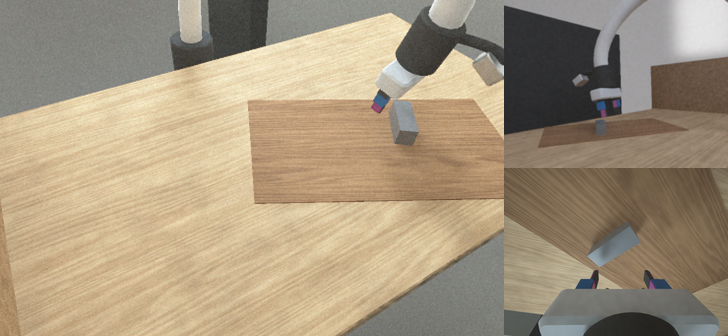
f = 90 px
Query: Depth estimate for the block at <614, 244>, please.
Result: 135 millimetres from the camera.
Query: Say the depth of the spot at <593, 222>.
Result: It's about 147 millimetres away.
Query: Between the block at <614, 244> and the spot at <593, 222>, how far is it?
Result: 52 millimetres
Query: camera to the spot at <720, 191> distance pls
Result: The camera is 127 millimetres from the spot at <720, 191>.
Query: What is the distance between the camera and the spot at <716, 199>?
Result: That's 129 millimetres.
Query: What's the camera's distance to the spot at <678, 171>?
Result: That's 114 millimetres.
